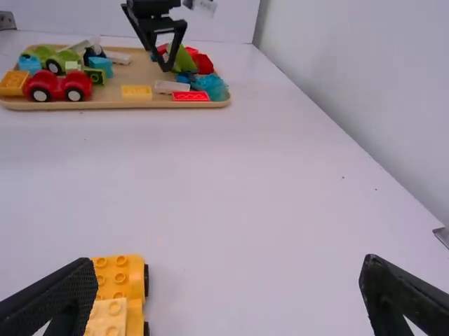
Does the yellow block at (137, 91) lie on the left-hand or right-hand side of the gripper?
left
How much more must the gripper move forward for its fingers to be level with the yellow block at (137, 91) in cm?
roughly 39.8 cm
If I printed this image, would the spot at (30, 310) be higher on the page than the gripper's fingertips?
no
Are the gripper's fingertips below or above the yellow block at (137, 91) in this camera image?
below
